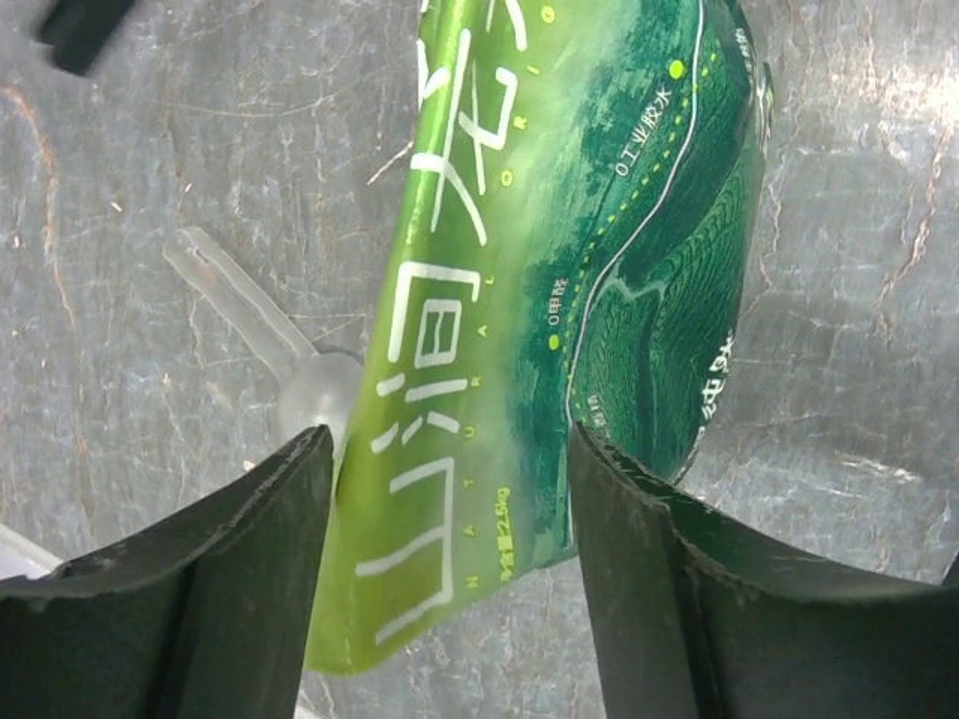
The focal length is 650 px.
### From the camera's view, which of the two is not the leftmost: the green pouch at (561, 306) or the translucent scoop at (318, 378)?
the green pouch

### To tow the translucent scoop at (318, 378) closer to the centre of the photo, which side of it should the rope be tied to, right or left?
right

